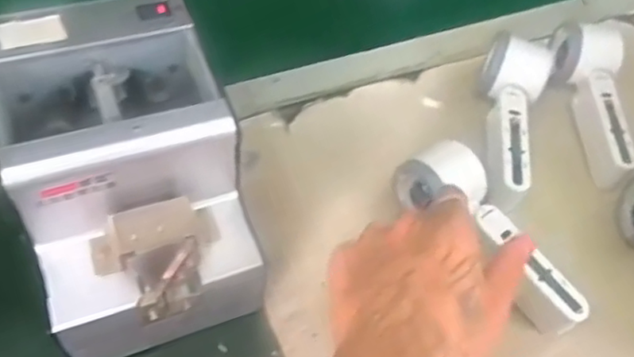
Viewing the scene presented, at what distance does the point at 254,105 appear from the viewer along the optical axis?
53.2 cm

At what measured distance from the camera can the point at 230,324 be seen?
0.424 metres

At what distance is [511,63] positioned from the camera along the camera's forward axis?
0.537 metres

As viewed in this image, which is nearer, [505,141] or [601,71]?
[505,141]

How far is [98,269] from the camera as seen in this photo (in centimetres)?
35.5

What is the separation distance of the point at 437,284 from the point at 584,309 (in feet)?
0.533

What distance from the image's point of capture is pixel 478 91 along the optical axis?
565mm

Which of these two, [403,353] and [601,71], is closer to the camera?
[403,353]

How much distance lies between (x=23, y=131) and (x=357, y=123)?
0.886 ft

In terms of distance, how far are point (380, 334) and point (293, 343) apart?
0.401 ft

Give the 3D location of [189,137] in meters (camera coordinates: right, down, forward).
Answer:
(-0.070, -0.023, 0.339)

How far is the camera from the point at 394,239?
341 mm

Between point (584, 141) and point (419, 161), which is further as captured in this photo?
point (584, 141)

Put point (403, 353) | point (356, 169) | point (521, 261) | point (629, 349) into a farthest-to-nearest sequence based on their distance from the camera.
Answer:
1. point (356, 169)
2. point (629, 349)
3. point (521, 261)
4. point (403, 353)

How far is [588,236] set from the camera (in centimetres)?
50.2

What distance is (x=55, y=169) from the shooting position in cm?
31.4

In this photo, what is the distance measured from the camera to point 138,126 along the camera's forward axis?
1.101ft

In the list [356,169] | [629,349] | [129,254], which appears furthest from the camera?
[356,169]

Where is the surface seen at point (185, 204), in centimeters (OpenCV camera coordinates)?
(-7.7, 1.5, 36.1)

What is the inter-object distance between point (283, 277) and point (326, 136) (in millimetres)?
139

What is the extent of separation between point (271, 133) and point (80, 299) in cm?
22.3

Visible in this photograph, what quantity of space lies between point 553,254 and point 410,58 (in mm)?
225

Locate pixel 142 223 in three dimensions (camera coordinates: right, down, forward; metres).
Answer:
(-0.098, 0.025, 0.348)
